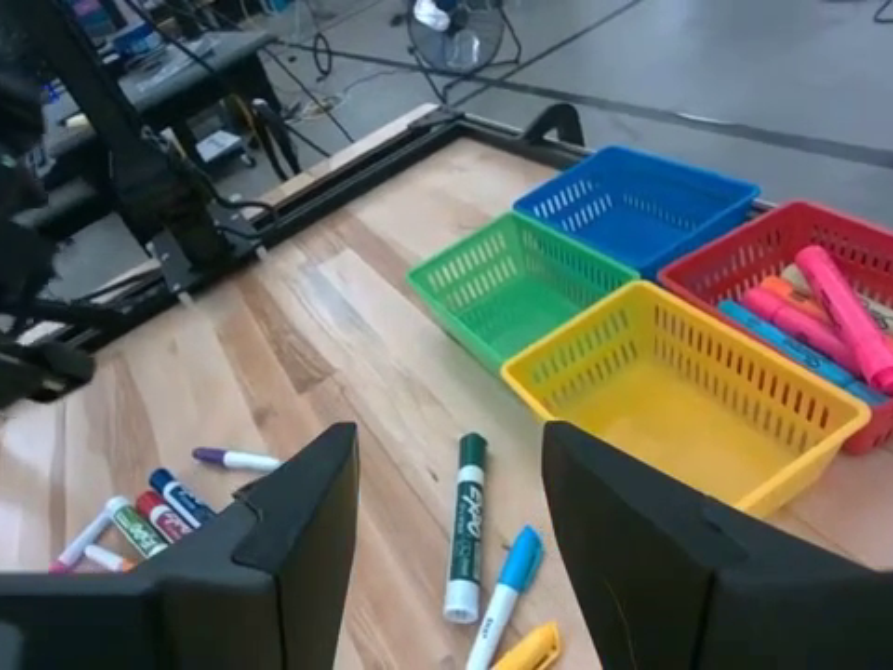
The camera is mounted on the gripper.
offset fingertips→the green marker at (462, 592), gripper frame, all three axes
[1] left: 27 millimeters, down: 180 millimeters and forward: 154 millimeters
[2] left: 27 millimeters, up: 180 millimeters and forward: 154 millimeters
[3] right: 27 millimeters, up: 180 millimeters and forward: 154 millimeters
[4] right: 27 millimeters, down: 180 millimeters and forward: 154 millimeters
4
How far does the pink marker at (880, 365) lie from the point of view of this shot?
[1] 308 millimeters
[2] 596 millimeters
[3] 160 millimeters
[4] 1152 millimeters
1
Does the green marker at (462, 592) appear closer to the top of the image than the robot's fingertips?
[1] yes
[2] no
2
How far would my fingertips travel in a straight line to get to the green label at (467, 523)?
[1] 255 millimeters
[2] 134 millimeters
1
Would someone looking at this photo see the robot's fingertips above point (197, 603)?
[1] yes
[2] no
1
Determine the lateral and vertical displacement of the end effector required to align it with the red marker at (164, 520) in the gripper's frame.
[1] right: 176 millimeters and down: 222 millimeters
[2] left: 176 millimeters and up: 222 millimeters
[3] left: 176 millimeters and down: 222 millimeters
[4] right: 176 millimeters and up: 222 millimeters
3
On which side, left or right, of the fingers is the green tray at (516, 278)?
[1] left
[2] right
2
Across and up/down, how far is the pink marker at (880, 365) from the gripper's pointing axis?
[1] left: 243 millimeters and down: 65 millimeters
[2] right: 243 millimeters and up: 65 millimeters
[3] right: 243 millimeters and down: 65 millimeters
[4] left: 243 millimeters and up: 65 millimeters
3
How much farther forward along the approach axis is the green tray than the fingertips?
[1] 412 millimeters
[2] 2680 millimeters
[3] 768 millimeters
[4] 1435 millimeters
1
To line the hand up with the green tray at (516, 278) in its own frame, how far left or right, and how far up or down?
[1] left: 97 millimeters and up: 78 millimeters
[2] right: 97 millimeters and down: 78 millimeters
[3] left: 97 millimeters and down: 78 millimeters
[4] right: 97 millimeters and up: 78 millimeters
2
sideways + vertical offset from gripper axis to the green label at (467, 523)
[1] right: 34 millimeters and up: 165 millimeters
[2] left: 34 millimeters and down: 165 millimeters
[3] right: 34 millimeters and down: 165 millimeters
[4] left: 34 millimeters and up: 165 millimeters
3
